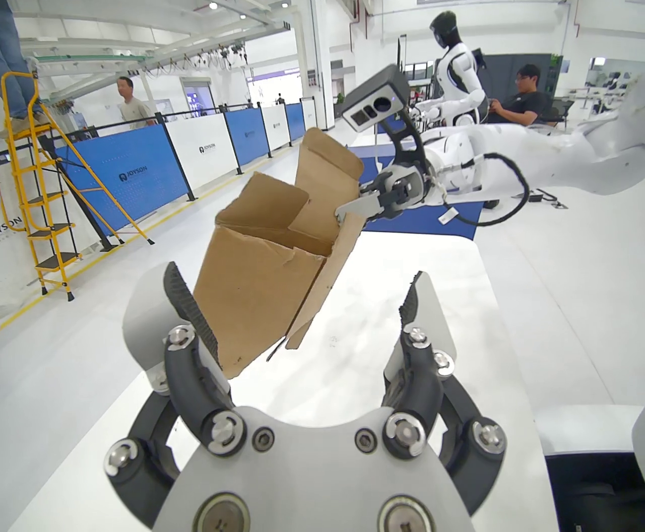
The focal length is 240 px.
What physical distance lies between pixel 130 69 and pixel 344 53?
5241 millimetres

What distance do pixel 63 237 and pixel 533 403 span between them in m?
3.373

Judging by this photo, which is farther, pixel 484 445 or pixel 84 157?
pixel 84 157

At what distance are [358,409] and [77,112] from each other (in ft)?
24.568

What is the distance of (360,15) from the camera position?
552.0 cm

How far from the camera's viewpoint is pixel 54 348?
1.426 m

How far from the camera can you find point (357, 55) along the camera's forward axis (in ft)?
19.674

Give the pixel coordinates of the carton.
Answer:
(257, 283)

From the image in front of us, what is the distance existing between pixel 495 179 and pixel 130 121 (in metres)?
3.713

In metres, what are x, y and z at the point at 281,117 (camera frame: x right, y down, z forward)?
(-0.780, -3.783, 5.751)

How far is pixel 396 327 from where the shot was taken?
432mm

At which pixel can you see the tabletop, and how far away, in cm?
[383,323], 44.3 cm

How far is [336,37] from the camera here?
5.911 meters

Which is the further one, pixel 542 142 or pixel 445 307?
pixel 445 307

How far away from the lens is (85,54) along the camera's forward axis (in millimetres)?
4390

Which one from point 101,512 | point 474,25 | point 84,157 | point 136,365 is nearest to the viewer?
point 101,512

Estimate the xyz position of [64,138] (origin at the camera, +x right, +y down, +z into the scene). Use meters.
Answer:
(-1.955, -1.049, 1.715)

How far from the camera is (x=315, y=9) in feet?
15.772

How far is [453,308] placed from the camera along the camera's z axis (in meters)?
0.450
